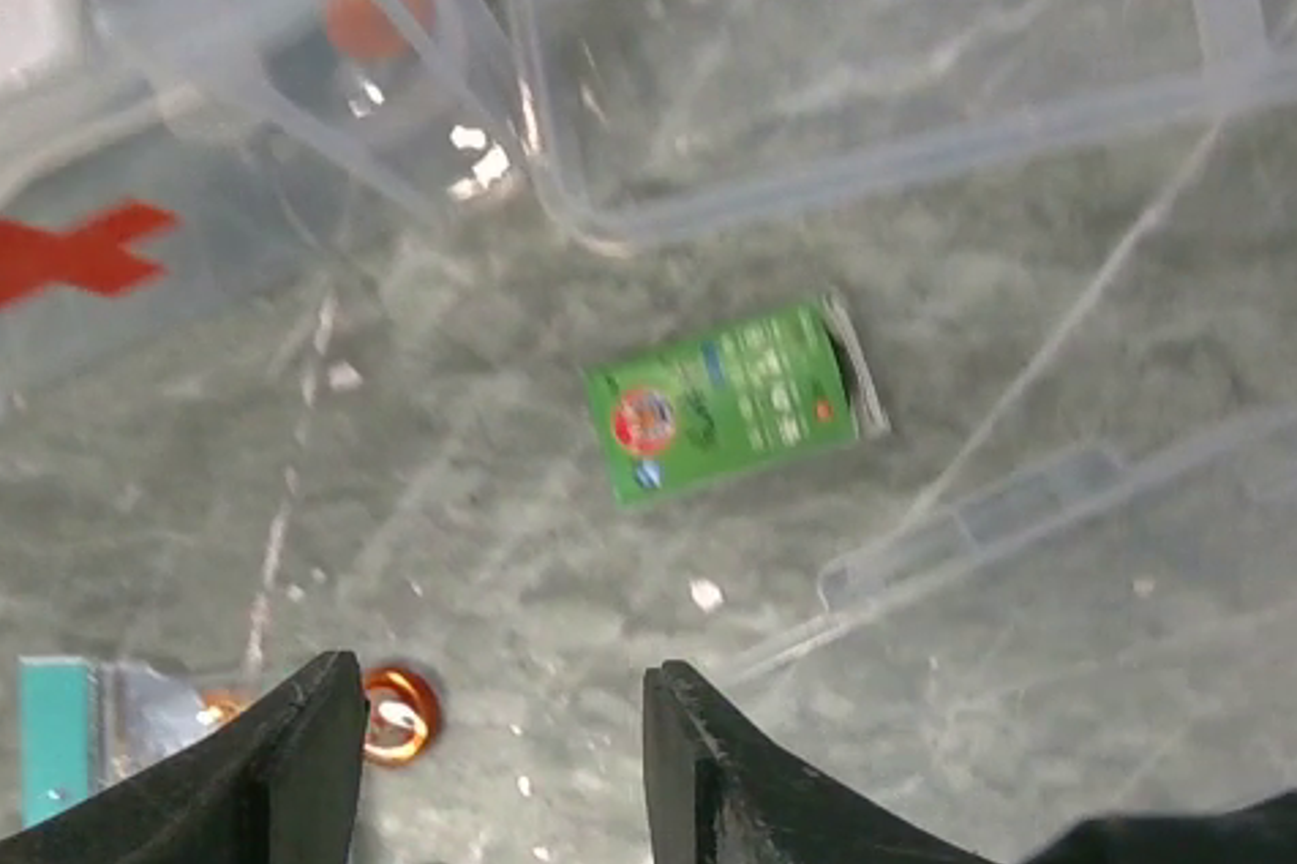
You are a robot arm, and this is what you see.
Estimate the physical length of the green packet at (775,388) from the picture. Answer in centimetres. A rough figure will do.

6 cm

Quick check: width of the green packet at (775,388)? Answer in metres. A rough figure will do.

0.03 m

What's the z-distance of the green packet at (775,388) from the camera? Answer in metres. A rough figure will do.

0.24 m

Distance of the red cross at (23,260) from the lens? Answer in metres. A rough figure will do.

0.24 m

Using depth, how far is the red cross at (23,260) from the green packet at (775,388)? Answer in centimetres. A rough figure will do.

17 cm

